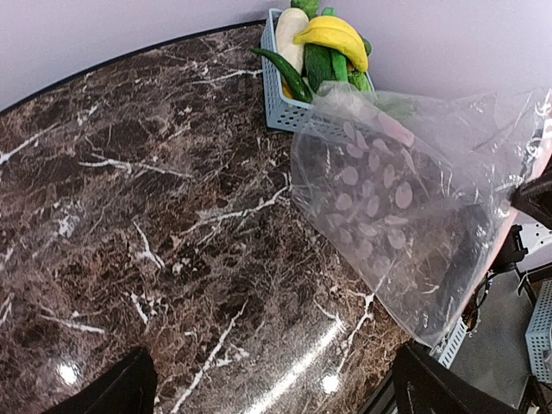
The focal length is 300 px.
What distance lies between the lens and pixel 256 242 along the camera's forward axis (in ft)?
1.33

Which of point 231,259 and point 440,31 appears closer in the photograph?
point 231,259

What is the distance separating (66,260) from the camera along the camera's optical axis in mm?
304

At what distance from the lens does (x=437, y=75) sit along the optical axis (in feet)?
1.93

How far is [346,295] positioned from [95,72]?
558 mm

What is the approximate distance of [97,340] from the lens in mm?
284

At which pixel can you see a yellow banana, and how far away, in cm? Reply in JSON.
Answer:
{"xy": [332, 33], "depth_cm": 41.7}

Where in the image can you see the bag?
(405, 198)

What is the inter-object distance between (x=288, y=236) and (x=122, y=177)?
25.0cm

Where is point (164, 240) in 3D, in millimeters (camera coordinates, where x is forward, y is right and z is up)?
(363, -134, -41)

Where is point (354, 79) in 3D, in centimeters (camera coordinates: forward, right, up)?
(51.0, 16.3, 24.3)

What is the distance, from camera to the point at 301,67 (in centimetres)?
46.3

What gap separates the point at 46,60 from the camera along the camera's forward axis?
34.9cm

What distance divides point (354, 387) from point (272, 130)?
433 millimetres

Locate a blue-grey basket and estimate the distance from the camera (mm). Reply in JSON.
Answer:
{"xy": [285, 98], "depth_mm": 420}

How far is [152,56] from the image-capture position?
476 millimetres

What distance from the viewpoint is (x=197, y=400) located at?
0.972 ft

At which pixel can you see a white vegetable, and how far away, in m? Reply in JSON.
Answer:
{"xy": [289, 29], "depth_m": 0.471}

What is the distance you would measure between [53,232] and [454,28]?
845mm

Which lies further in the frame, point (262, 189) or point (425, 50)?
point (425, 50)

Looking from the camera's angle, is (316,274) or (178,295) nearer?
(178,295)
